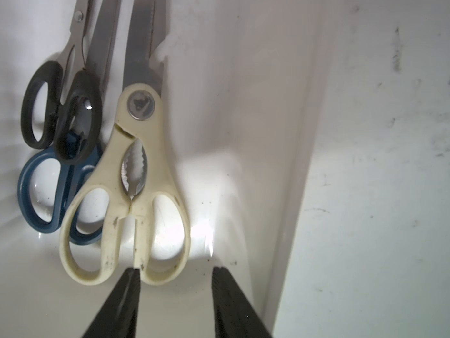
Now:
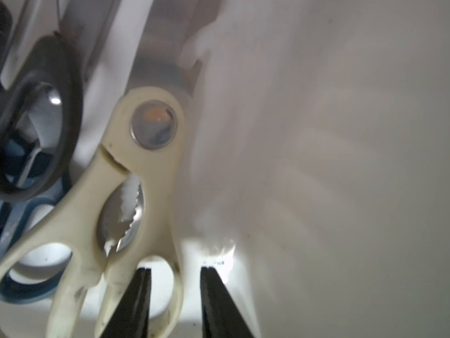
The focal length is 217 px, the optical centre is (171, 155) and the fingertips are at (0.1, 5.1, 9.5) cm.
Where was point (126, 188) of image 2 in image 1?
[134, 148]
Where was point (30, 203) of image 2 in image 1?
[83, 171]
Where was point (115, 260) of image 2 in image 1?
[136, 199]
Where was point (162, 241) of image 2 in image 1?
[163, 182]
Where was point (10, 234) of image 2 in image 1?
[73, 193]
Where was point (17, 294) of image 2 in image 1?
[84, 239]
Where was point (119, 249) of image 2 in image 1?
[138, 193]
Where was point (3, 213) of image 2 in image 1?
[68, 177]
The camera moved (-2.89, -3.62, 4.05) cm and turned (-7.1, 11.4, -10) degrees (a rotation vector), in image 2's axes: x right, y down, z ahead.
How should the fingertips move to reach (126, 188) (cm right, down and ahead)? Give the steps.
Same point in image 1: (134, 148)
Lens distortion: small
Corrected for the turn = (134, 148) rotated by (7.1, -11.4, 10) degrees = (91, 109)
Parallax in y = 109 - 188 = -79 px
Pixels from centre = 109 - 155 = -46 px
Depth = (focal length * move down - pixels from centre * move ahead) / parallax = (217 * (-3.62) - (-46) * 4.05) / (-79) = (-785.54 - (-186.3)) / (-79) = -599.24 / (-79) = 7.6 cm
Right of the camera = (x - centre x) * depth / focal length = (126 - 171) * 7.6 / 217 = -1.6 cm
Down from the camera = (y - centre y) * depth / focal length = (188 - 155) * 7.6 / 217 = 1.2 cm
Offset = (right, down, depth) - fingertips = (-1.6, 1.2, 7.6) - (0.1, 5.1, 9.5) = (-1.7, -3.9, -1.9) cm
Would closing now pinch that exact spot? no
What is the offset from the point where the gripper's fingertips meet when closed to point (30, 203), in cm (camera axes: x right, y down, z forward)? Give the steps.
Same point in image 1: (83, 171)
Lens distortion: small
Corrected for the turn = (83, 171) rotated by (7.1, -11.4, 10) degrees = (28, 123)
Parallax in y = 123 - 203 = -80 px
Pixels from centre = 123 - 155 = -32 px
Depth = (focal length * move down - pixels from centre * move ahead) / parallax = (217 * (-3.62) - (-32) * 4.05) / (-80) = (-785.54 - (-129.6)) / (-80) = -655.94 / (-80) = 8.2 cm
Right of the camera = (x - centre x) * depth / focal length = (30 - 171) * 8.2 / 217 = -5.3 cm
Down from the camera = (y - centre y) * depth / focal length = (203 - 155) * 8.2 / 217 = 1.8 cm
Offset = (right, down, depth) - fingertips = (-5.3, 1.8, 8.2) - (0.1, 5.1, 9.5) = (-5.4, -3.3, -1.3) cm
Would closing now pinch that exact spot? no
